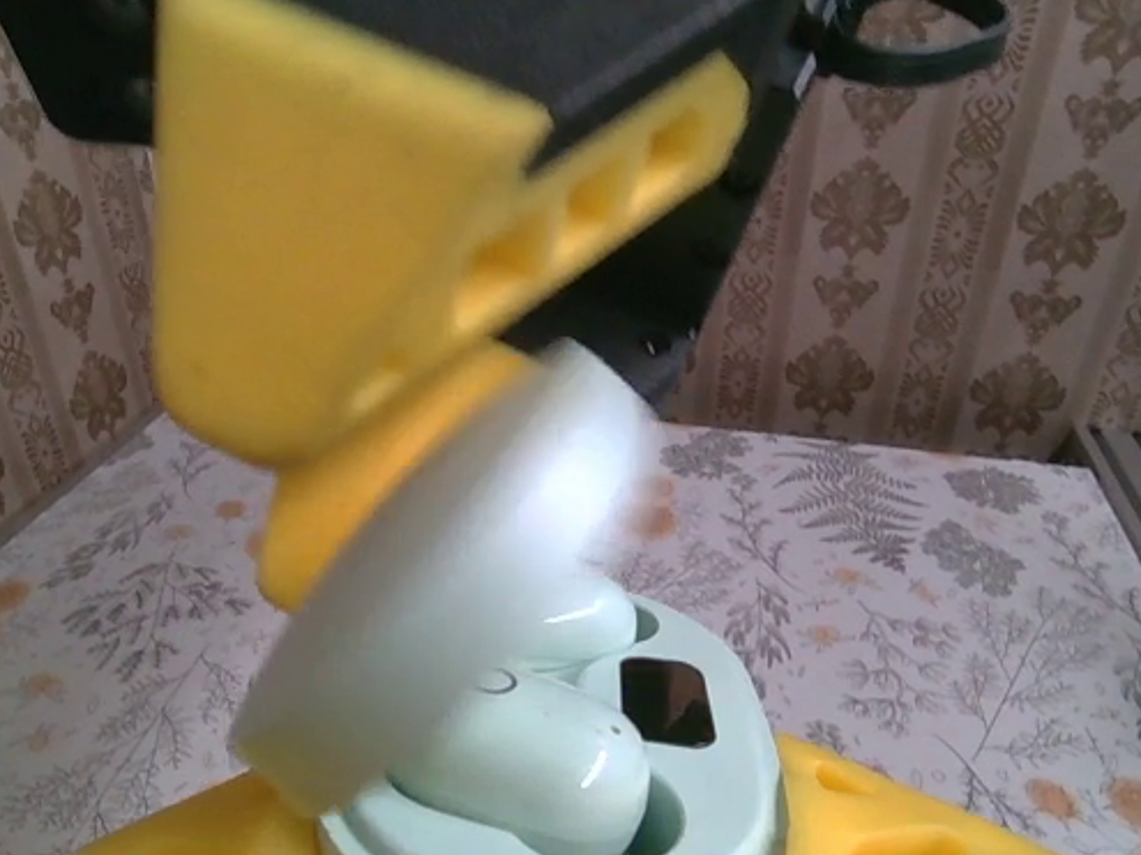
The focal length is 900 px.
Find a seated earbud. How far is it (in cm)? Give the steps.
Location: (533, 759)
Edge pixels: (443, 723), (645, 808)
Size in pixels = sqrt((645 - 443)^2 + (808 - 723)^2) = 219 px
Physical size: about 1.6 cm
Depth = focal length * physical size / size in pixels = 900 * 1.6 / 219 = 6.6 cm
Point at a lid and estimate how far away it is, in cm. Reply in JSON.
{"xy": [432, 598], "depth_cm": 6.3}
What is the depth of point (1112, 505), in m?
0.600
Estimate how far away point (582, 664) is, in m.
0.091
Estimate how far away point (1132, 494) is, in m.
0.609
